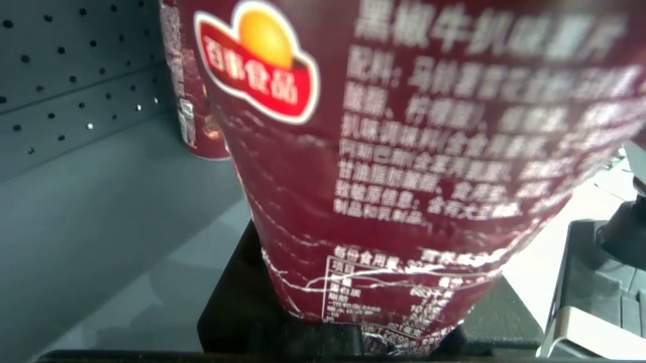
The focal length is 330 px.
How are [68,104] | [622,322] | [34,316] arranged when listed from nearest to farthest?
[34,316] → [68,104] → [622,322]

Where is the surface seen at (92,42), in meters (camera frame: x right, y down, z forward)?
(-0.198, -0.123, 0.281)

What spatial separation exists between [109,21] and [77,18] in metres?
0.025

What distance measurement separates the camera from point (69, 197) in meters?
0.273

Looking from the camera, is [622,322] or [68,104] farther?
[622,322]

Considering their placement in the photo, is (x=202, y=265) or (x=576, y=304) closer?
(x=202, y=265)

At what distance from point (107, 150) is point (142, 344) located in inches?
7.81

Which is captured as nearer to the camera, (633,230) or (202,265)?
(202,265)

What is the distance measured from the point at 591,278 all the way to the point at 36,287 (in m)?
0.565

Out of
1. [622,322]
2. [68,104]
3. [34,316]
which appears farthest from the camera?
[622,322]

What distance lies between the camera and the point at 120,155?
31.6cm

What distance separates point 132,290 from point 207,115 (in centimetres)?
16.2

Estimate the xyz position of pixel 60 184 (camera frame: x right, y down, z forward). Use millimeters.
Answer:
(-224, -2, 279)

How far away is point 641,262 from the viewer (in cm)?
39.8

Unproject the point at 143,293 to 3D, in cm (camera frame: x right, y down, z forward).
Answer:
(-12.5, 7.6, 23.0)

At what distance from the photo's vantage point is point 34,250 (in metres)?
0.235

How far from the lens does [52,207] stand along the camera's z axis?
26.3 cm

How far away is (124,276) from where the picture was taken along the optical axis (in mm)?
237

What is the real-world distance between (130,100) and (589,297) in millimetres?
563

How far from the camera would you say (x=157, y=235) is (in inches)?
10.48

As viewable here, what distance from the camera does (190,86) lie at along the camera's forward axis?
0.955 feet

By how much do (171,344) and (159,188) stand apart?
144 millimetres

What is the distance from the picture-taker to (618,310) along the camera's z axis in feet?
1.247
